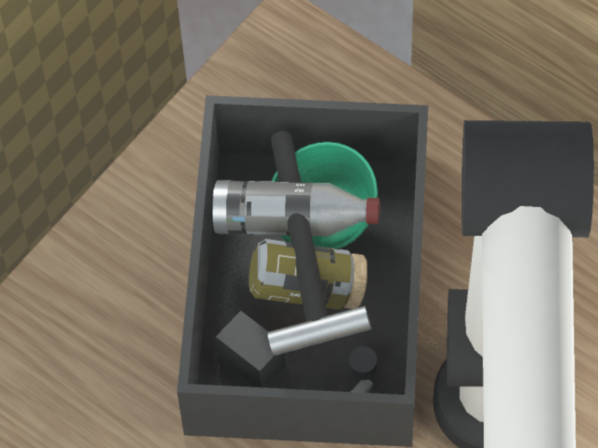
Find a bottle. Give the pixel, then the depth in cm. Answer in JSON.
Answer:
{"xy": [285, 201], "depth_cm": 282.3}

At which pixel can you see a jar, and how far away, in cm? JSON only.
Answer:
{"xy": [283, 278], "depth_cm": 278.0}

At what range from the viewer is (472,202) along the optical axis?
7.269ft

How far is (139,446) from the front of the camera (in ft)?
9.31

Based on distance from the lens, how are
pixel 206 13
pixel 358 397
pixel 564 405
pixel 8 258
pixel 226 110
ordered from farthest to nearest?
pixel 206 13 → pixel 8 258 → pixel 226 110 → pixel 358 397 → pixel 564 405

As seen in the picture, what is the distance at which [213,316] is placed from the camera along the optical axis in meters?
2.91

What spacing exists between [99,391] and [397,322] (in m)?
0.35

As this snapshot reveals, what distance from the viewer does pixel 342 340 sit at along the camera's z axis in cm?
289.0

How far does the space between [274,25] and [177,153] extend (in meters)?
0.22

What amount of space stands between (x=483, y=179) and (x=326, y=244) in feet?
2.30

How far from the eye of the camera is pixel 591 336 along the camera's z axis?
288.9 cm

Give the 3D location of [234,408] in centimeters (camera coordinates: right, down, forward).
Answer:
(-7.1, 20.4, 276.4)

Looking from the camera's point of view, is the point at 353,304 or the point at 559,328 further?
the point at 353,304

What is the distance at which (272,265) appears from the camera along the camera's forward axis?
277.7 cm

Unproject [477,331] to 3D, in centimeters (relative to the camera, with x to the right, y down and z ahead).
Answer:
(18.6, 11.2, 258.8)

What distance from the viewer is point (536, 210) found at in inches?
87.19

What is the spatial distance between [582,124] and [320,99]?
0.84 m

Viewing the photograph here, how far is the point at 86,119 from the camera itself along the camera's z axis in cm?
337.2

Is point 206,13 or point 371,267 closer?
point 371,267
